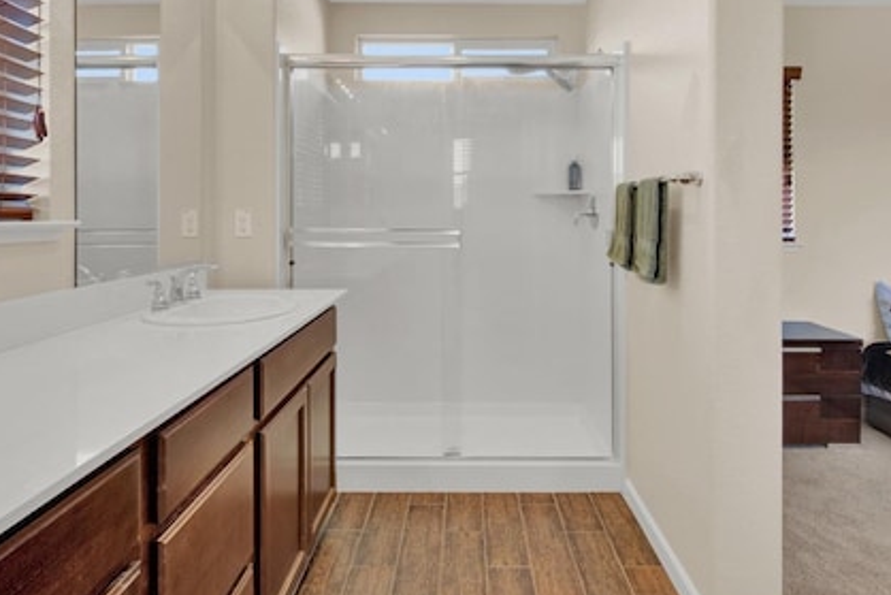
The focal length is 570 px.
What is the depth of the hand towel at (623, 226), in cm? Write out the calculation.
Edges: (625, 182), (619, 267)
True span ≈ 34.8 cm
Span in pixels = √((625 - 619)² + (267 - 182)²) = 85 px
Distance = focal length × true span / span in pixels = 570 × 34.8 / 85 = 233.4 cm
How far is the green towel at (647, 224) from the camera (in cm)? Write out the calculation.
Edges: (652, 178), (648, 281)
True span ≈ 36.7 cm
Span in pixels = √((652 - 648)² + (281 - 178)²) = 103 px
Distance = focal length × true span / span in pixels = 570 × 36.7 / 103 = 203.1 cm
